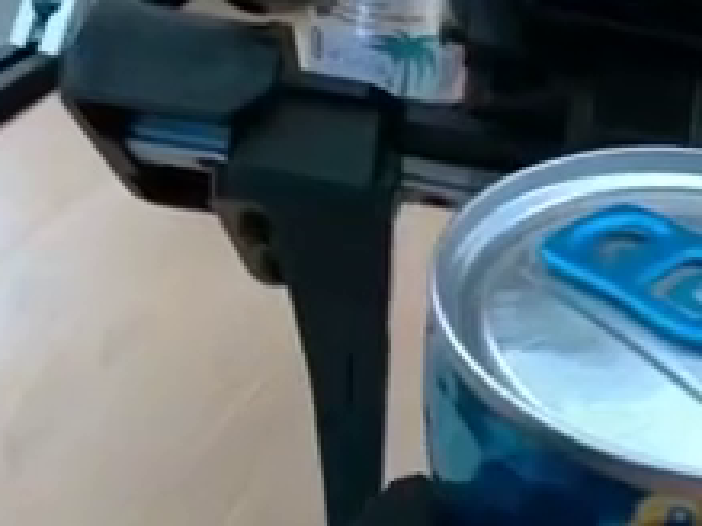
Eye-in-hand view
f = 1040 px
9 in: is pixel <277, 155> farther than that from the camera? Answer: No.
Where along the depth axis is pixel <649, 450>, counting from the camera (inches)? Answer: Depth: 2.9 in.
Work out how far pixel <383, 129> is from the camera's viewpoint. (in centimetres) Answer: Estimated at 17.3 cm.
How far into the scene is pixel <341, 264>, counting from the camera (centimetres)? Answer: 17.1 cm or so.
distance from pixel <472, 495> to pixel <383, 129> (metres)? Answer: Around 0.097 m.
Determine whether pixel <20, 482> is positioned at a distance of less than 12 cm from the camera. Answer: No.
